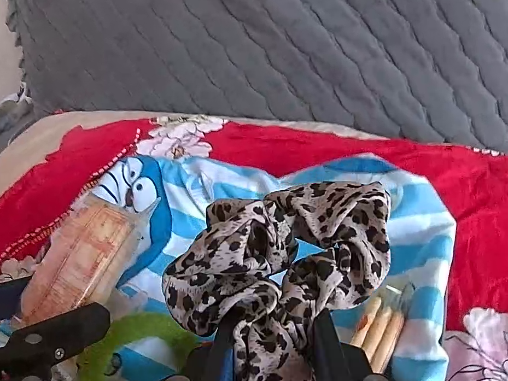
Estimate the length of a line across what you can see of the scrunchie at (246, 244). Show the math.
Physical size ≈ 5.3 cm
Edges: (206, 228), (336, 308)
Size in the image = √((336 − 206)² + (308 − 228)²) = 153 px
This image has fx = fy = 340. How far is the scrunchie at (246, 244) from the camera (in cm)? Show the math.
Distance from the camera = focal length × physical size / size in the image = 340 × 5.3 / 153 = 11.8 cm
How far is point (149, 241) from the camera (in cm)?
28.9
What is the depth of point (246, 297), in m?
0.104
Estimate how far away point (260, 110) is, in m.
0.482
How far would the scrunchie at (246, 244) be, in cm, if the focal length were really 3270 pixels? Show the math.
Distance from the camera = focal length × physical size / size in the image = 3270 × 5.3 / 153 = 113.3 cm
